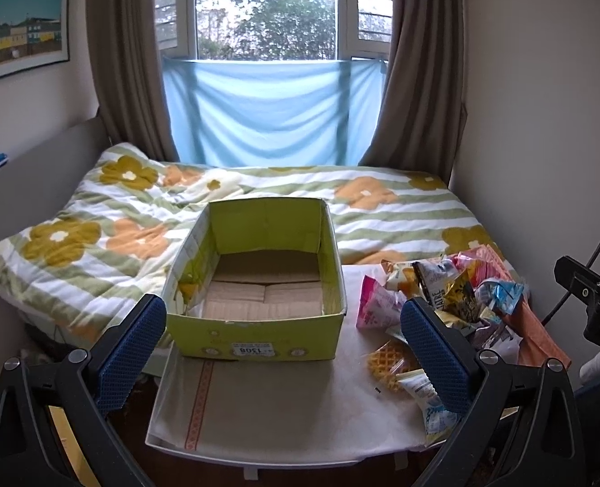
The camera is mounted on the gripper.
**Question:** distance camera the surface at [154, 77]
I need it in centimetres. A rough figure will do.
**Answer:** 113 cm.

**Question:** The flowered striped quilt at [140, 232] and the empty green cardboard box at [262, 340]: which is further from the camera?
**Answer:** Probably the flowered striped quilt.

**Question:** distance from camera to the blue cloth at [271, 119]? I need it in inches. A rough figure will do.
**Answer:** Depth: 56 in.

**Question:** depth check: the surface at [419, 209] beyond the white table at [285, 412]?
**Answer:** Yes

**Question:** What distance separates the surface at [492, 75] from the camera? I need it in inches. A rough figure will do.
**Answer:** It's roughly 35 in from the lens.

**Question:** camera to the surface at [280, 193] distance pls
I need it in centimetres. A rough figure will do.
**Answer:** 120 cm from the camera.

